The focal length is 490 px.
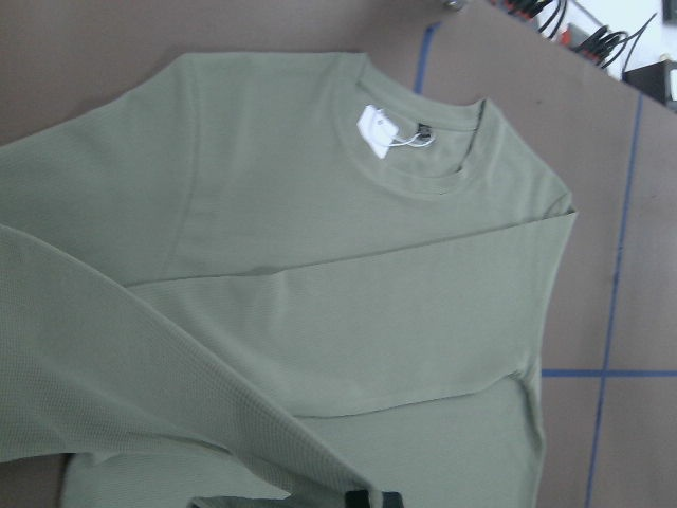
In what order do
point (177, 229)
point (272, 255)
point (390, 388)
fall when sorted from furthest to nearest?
point (390, 388), point (272, 255), point (177, 229)

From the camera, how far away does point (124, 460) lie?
0.360 meters

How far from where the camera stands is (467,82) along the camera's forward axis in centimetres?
53.0

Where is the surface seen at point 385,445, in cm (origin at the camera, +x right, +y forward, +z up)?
(4.6, 48.8, -18.6)

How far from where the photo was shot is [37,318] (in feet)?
0.974

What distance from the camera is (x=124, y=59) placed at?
352 mm

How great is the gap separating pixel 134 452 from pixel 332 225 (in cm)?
23.7

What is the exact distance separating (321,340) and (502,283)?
24.4 centimetres

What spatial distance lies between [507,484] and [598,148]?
0.448m

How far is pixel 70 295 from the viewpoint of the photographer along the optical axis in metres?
0.293

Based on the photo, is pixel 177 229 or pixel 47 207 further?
pixel 177 229

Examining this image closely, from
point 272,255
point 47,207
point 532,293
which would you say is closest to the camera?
point 47,207

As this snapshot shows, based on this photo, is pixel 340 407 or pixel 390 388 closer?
pixel 340 407

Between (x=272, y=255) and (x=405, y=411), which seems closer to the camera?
(x=272, y=255)

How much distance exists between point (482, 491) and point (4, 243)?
0.531 meters

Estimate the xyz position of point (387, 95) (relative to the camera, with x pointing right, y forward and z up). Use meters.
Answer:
(0.047, 0.475, 0.156)

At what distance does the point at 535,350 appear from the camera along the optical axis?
0.587 metres

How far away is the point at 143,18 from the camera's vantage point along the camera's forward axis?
1.174 ft

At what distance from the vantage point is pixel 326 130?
17.35 inches

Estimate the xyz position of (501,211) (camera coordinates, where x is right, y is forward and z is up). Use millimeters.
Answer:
(186, 563, 52)

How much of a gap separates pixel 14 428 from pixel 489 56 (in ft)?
1.802

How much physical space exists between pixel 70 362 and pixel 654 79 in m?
0.945

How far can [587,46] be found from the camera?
0.728 metres
